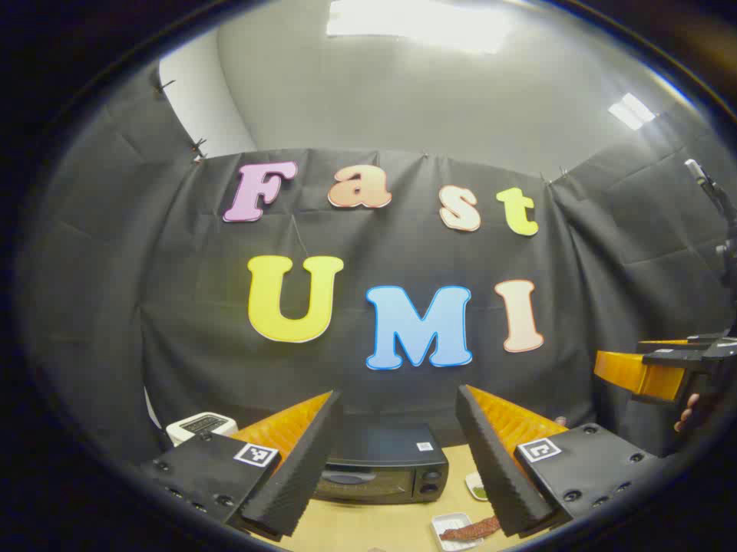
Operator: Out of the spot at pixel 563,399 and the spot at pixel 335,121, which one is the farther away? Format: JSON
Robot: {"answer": "spot at pixel 335,121"}
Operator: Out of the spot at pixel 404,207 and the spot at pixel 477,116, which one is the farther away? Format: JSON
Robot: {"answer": "spot at pixel 477,116"}
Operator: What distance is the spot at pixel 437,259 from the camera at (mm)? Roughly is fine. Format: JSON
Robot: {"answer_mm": 848}
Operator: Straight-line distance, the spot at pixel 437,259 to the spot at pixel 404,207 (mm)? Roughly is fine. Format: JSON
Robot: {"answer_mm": 267}
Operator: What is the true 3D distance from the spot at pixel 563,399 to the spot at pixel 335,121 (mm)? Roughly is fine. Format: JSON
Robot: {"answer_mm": 2708}
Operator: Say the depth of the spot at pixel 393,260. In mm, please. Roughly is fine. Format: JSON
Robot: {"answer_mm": 843}
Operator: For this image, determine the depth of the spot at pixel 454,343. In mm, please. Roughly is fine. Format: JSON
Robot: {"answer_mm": 752}
